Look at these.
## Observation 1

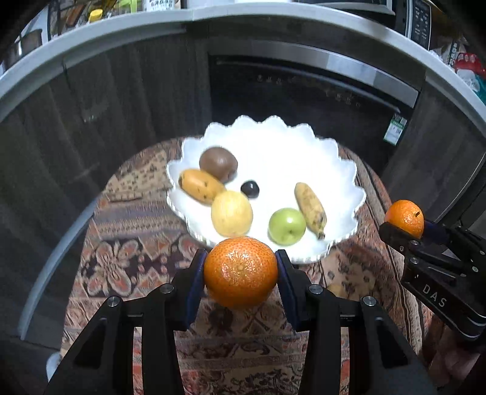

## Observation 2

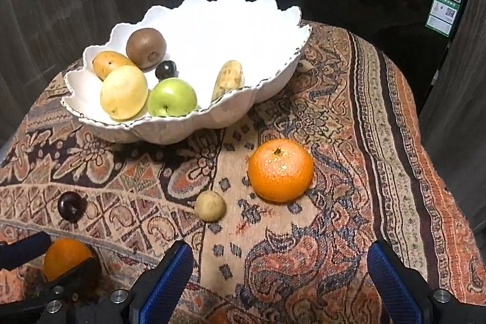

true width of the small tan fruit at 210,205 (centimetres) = 2.4
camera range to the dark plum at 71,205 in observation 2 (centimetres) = 17.2
